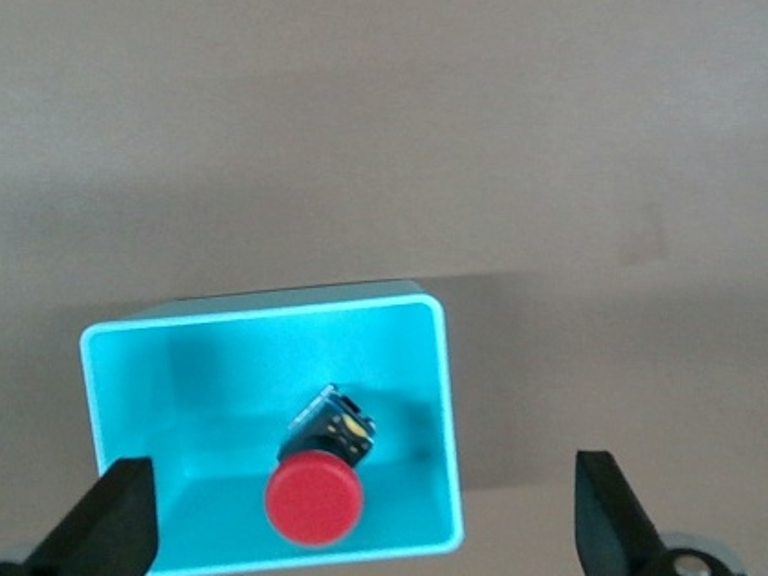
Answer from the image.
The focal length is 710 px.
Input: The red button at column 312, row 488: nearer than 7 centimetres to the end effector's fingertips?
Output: no
